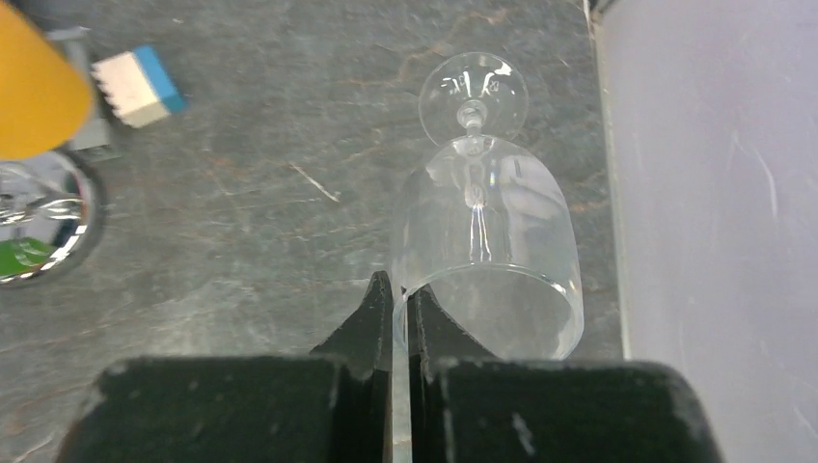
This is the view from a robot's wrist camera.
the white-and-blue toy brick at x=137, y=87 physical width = 63 mm
